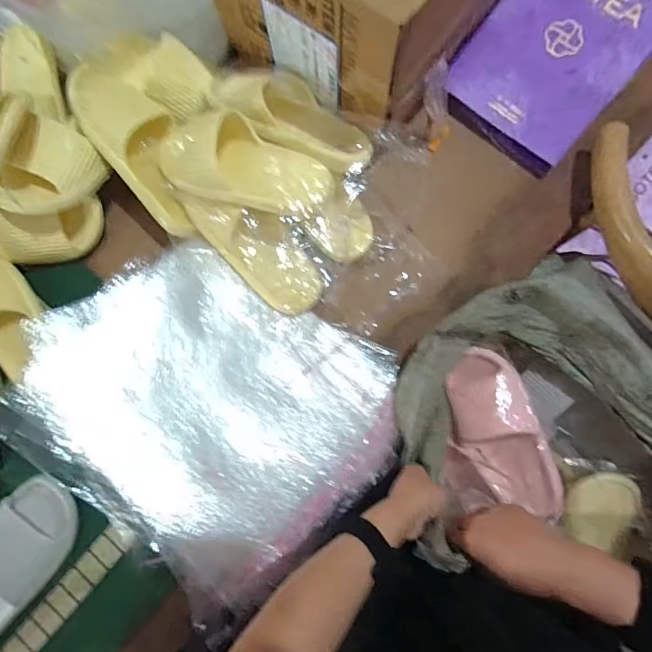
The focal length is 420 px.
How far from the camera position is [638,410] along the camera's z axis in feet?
1.82

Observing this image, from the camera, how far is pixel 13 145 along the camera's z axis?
0.50 metres

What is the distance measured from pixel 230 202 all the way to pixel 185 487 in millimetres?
370

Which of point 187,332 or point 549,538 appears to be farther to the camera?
point 187,332

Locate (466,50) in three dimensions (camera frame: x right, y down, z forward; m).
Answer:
(0.190, -0.377, 0.602)

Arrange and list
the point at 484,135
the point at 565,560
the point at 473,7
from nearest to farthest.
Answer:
the point at 565,560 → the point at 473,7 → the point at 484,135

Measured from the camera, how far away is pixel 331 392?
57.5 centimetres

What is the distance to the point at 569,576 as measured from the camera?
0.35m

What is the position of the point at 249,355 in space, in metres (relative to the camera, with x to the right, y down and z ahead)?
(-0.106, 0.041, 0.574)

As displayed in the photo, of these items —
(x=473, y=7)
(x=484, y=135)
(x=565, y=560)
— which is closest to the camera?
(x=565, y=560)

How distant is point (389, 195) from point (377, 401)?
0.29m

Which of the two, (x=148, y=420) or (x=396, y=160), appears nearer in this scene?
(x=148, y=420)

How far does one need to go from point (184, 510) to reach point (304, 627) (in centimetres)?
26.0

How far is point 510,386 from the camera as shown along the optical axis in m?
0.61

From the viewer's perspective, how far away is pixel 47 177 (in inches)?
20.68

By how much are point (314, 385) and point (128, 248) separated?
1.150 feet

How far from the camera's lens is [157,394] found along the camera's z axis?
55.2cm

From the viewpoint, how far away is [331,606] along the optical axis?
1.133ft

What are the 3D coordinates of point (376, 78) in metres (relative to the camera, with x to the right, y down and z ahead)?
(0.054, -0.275, 0.483)

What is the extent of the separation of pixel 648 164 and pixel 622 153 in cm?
16.6

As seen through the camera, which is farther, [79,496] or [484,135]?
[484,135]

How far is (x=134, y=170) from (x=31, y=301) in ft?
0.77

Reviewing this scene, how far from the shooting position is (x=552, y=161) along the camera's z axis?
0.60m
